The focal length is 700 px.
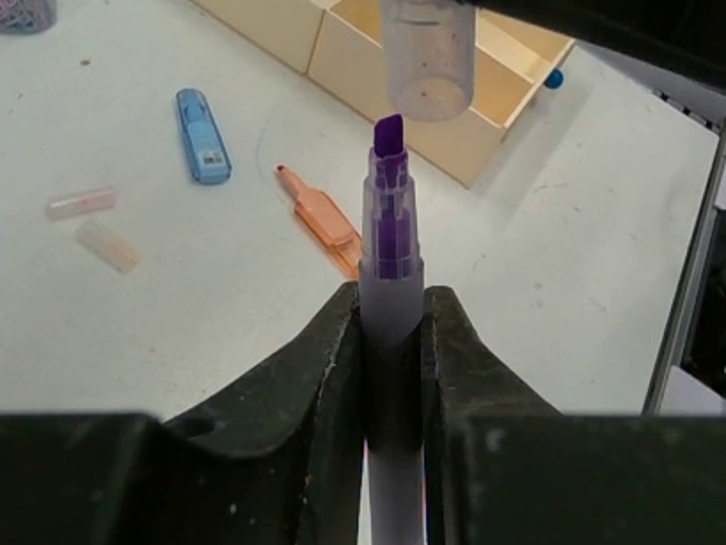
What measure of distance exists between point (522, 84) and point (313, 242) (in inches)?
8.66

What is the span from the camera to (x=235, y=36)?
1.913 ft

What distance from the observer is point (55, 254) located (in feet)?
1.426

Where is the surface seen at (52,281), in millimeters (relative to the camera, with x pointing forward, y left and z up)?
(426, 181, -5)

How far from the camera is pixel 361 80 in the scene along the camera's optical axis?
0.550m

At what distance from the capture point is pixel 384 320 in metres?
0.117

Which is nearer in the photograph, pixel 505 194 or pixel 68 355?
pixel 68 355

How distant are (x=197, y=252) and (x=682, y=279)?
1.308ft

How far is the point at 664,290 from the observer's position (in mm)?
562

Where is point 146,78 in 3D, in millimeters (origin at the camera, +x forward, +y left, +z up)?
(529, 162, 146)

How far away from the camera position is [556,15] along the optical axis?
0.086 m

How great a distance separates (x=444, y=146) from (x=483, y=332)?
155 mm

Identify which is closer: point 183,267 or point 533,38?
point 183,267

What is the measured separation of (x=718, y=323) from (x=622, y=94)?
0.905ft

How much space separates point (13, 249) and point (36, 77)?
0.146 meters

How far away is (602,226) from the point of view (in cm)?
58.3

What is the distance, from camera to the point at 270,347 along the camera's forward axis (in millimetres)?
441

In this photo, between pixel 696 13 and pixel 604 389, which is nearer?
pixel 696 13

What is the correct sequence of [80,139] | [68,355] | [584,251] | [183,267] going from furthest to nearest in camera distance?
[584,251] > [80,139] > [183,267] > [68,355]

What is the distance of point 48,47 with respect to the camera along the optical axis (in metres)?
0.520

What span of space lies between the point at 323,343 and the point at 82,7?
53.8cm

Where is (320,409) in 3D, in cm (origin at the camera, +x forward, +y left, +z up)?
(8.5, 0.5, -1.6)

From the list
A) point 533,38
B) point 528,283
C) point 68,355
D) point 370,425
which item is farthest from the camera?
point 533,38
